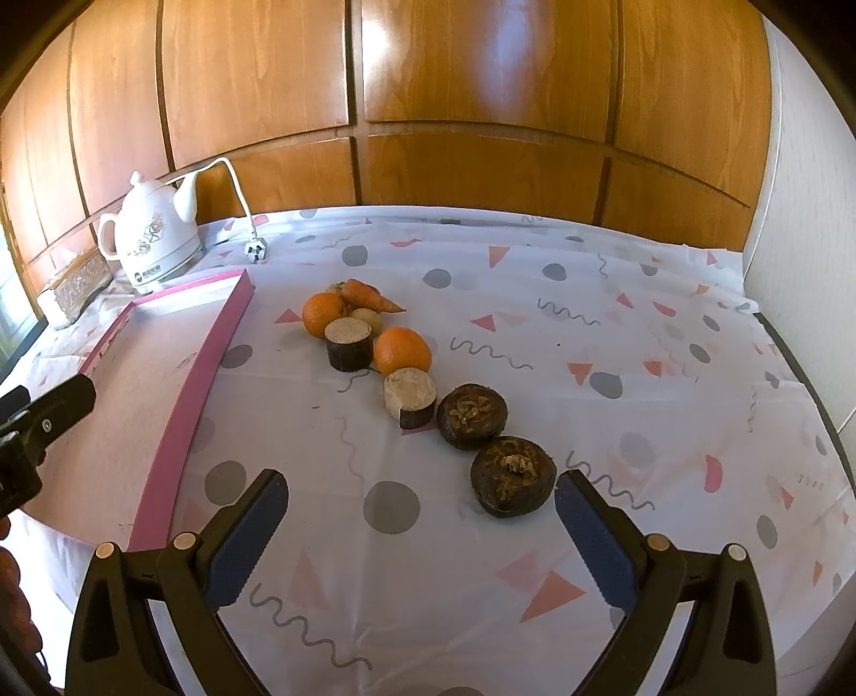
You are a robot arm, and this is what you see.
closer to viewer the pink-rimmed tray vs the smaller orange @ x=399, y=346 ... The smaller orange
